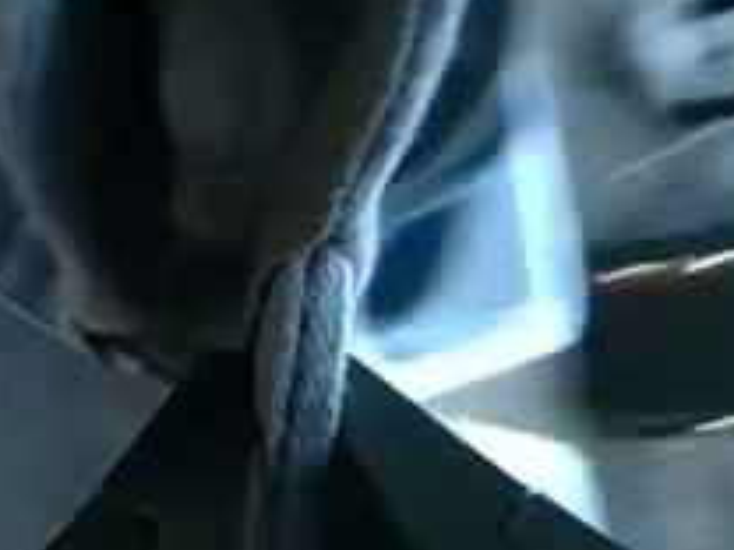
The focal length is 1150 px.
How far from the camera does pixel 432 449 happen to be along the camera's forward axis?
84 mm

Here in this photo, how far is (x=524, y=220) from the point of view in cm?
50.2

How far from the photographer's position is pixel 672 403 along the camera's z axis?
296.4cm

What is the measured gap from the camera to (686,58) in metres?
3.770

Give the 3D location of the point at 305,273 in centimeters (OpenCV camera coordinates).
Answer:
(-0.5, 0.0, 9.3)

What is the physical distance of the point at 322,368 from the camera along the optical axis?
93 millimetres

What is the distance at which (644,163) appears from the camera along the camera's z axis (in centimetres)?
360.7

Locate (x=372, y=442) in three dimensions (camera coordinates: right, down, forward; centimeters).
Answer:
(0.0, 1.2, 8.5)

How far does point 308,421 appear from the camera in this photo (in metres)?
0.089

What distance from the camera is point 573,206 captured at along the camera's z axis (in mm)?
3112

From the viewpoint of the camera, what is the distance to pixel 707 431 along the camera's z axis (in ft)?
9.753
